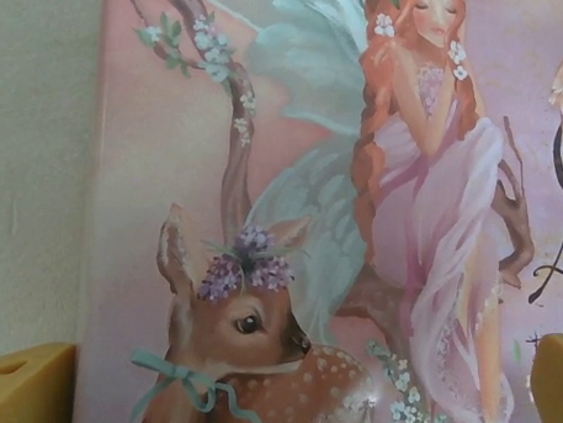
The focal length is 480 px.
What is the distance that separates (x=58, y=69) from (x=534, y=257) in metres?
0.160

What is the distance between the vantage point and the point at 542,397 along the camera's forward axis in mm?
92

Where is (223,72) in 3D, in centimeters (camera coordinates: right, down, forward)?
(-1.1, -2.8, 9.4)

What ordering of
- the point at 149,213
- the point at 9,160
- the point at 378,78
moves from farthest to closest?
the point at 9,160 → the point at 378,78 → the point at 149,213

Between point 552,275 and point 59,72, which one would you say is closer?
point 552,275

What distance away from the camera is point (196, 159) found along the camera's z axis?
0.300 ft

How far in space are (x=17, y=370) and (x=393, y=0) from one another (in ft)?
0.361

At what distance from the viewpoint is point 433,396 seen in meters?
0.111

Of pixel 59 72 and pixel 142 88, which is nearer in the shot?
pixel 142 88

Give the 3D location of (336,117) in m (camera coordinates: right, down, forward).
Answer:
(0.012, -0.021, 0.105)

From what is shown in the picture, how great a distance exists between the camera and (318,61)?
0.104 metres

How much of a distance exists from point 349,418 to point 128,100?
77 millimetres

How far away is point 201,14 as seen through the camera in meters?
0.093

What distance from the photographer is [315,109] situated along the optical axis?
4.05 inches

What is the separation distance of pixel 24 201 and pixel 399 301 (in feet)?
0.398

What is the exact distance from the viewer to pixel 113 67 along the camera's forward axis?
87 millimetres

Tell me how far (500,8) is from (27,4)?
0.494 feet

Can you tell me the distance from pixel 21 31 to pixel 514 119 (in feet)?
0.517

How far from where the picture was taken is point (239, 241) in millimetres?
94

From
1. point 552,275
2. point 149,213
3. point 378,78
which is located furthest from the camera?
point 552,275

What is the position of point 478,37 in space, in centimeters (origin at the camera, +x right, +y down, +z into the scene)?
(5.3, -4.7, 12.4)

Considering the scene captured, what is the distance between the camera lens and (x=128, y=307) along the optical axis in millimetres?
85

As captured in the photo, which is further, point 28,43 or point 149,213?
point 28,43
